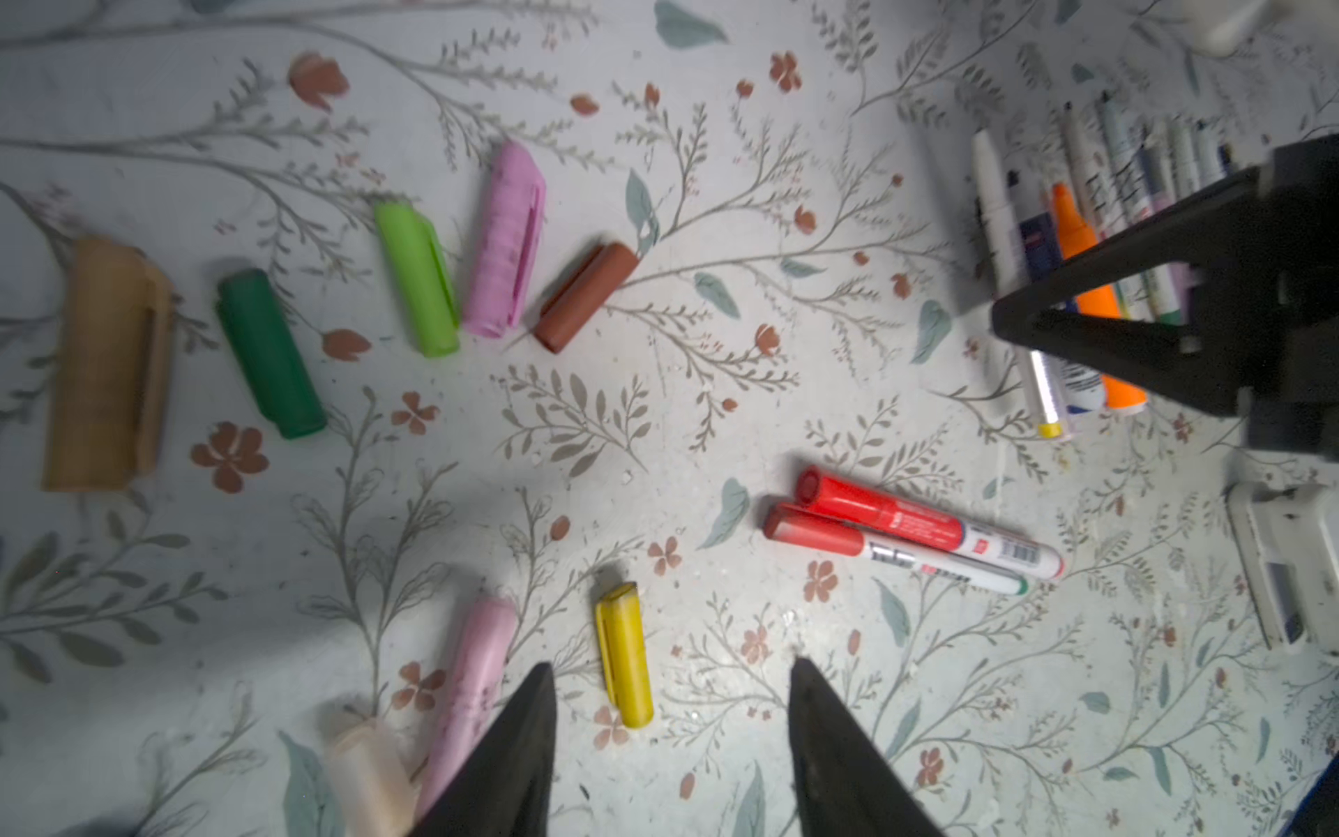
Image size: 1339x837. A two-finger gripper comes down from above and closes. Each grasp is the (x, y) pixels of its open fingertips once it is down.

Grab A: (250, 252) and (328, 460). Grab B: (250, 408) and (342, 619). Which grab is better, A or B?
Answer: A

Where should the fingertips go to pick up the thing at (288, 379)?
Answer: [[247, 257], [303, 462]]

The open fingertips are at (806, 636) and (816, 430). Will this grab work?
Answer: No

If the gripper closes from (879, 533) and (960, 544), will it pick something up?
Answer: No

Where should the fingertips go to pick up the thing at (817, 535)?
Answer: [[914, 598], [929, 481]]

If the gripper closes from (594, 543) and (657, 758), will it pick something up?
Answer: Yes

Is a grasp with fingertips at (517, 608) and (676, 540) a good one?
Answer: No

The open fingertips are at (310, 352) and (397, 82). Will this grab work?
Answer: No

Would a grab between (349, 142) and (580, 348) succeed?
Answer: No

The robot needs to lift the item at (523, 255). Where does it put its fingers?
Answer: [[380, 368], [552, 152]]

